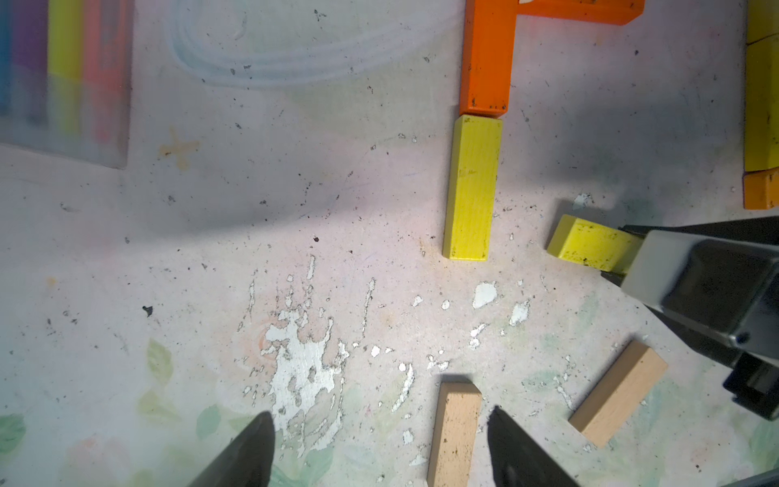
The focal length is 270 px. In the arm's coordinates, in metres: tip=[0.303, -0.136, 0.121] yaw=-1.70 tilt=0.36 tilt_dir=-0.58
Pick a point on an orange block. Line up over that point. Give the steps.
Orange block: at (496, 36)
Spot straight below the gripper: (358, 308)
Gap right in the picture: about 0.088 m
Gap up in the picture: about 0.167 m
Picture right, in the arm's axes = (cos(yaw), sin(yaw)) = (cos(-1.70), sin(-1.70)) = (-0.129, -0.992)
Picture up, in the arm's axes = (-sin(yaw), cos(yaw)) = (0.992, -0.129)
Move = gap right * picture right + gap up * picture up = 0.088 * (-0.129, -0.992) + 0.167 * (0.992, -0.129) = (0.154, -0.109) m
New position = tip + move = (0.303, -0.136) + (0.154, -0.109) = (0.457, -0.245) m
Distance to move = sqrt(0.154^2 + (-0.109)^2) = 0.189 m
Already lined up (within 0.02 m)? 0.189 >= 0.02, so no
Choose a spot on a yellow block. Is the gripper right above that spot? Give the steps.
Yellow block: at (477, 130)
Spot straight below the gripper: (358, 308)
Gap right in the picture: about 0.078 m
Gap up in the picture: about 0.114 m
Picture right, in the arm's axes = (cos(yaw), sin(yaw)) = (cos(-1.70), sin(-1.70)) = (-0.129, -0.992)
Picture up, in the arm's axes = (-sin(yaw), cos(yaw)) = (0.992, -0.129)
Move = gap right * picture right + gap up * picture up = 0.078 * (-0.129, -0.992) + 0.114 * (0.992, -0.129) = (0.103, -0.092) m
New position = tip + move = (0.303, -0.136) + (0.103, -0.092) = (0.406, -0.228) m
Distance to move = sqrt(0.103^2 + (-0.092)^2) = 0.138 m
Lined up (within 0.02 m)? 0.138 >= 0.02, so no
